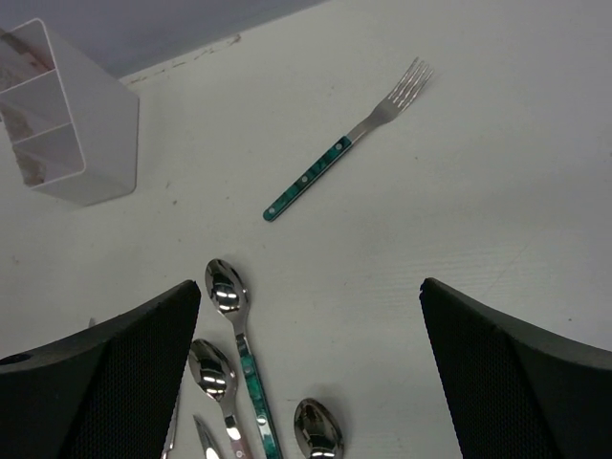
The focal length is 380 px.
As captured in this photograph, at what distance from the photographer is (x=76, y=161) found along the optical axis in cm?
46.3

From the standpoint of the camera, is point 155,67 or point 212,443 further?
point 155,67

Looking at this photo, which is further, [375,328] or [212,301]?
[212,301]

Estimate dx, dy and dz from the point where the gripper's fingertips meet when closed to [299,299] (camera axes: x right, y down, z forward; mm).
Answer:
(-12, 43, 209)

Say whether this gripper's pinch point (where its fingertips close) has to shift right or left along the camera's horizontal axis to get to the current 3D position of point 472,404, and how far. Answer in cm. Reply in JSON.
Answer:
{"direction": "right", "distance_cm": 4.5}

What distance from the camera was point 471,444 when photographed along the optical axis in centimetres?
10.4

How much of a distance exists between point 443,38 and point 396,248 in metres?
0.217

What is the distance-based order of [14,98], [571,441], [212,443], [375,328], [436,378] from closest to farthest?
[571,441]
[436,378]
[375,328]
[212,443]
[14,98]

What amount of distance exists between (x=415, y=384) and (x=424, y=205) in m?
0.154

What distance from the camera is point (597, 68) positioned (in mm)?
318

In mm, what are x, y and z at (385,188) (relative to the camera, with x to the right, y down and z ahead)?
(68, -44, 356)

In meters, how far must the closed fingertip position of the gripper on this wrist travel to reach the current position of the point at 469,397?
0.069

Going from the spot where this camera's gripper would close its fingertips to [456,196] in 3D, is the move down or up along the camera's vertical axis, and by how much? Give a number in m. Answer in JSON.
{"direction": "up", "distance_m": 0.052}

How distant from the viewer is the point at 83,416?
75 mm

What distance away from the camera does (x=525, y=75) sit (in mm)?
336

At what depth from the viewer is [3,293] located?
0.501 metres

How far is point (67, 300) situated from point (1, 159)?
0.952ft

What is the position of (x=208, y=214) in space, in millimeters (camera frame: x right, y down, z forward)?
(-116, -23, 417)

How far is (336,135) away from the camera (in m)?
0.387

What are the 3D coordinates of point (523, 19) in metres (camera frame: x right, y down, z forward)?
(0.197, -0.203, 0.349)

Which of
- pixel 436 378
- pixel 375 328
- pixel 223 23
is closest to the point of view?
pixel 436 378

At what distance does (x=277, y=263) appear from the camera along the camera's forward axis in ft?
1.229

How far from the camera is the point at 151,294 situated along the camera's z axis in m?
0.418

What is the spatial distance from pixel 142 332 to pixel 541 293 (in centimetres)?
29.6

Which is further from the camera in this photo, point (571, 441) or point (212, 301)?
point (212, 301)

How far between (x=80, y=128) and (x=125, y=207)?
0.105 metres

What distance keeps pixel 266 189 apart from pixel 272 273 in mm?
91
